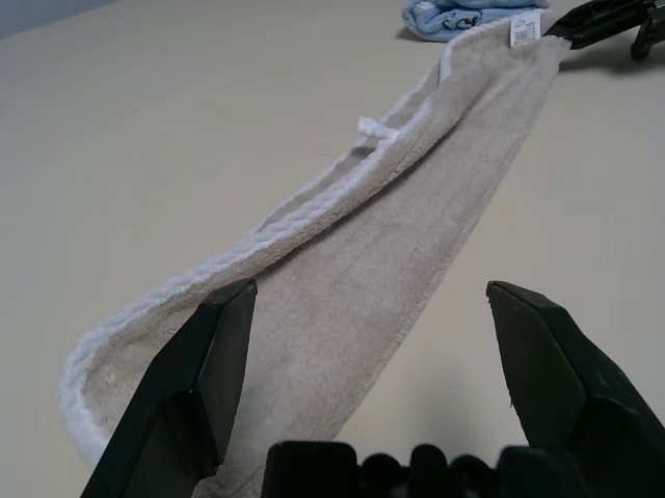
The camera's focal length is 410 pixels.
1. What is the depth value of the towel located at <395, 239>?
0.237 m
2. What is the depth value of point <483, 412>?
0.167 m
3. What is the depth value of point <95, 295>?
0.241 m
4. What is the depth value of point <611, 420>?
0.070 m
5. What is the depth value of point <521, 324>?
0.099 m
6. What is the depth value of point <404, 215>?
0.250 m
